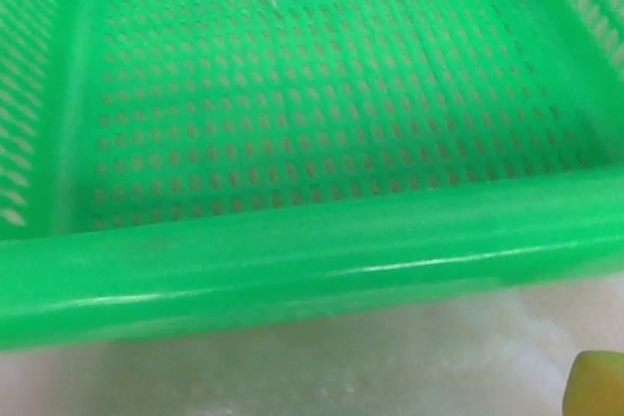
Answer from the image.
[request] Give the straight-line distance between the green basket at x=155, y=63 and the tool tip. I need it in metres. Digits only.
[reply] 0.180
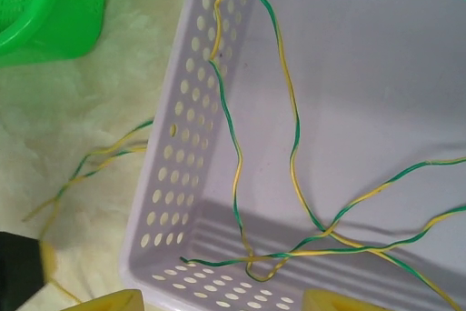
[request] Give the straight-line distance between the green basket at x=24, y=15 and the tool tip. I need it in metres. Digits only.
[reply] 0.259
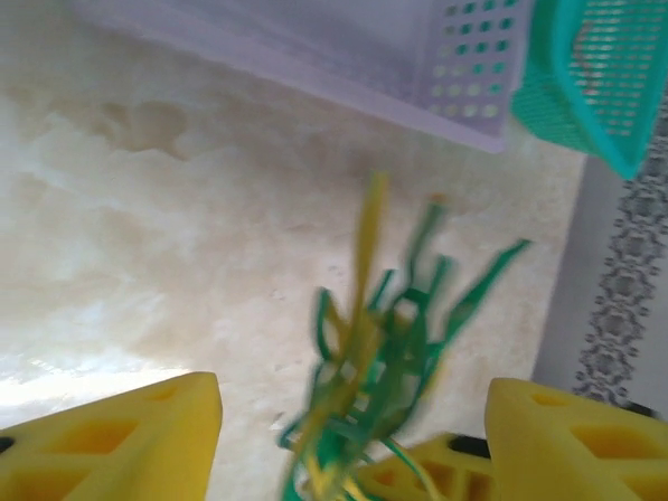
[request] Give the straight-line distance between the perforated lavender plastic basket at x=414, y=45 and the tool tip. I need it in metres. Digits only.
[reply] 0.302
